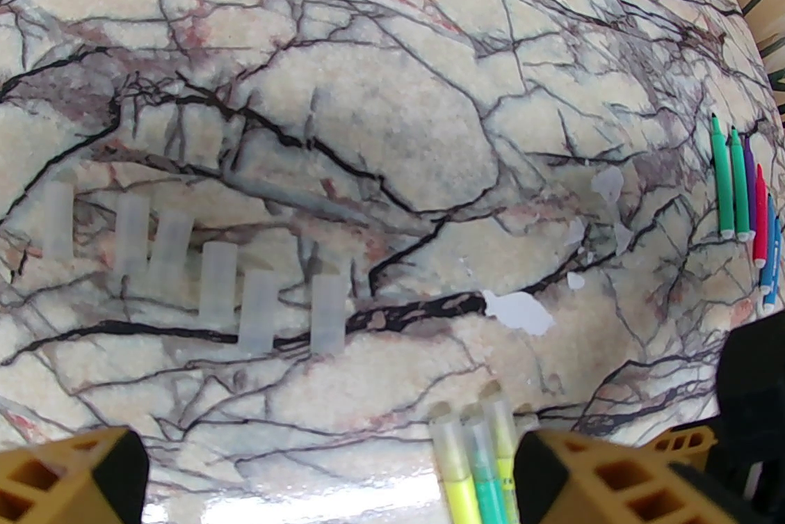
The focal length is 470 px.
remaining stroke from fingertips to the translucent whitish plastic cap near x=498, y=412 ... 3 in.
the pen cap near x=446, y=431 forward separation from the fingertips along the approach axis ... 3 in.
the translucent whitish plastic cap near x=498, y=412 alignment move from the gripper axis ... 4 in to the right, 4 in down.
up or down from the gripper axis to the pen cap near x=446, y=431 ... Down.
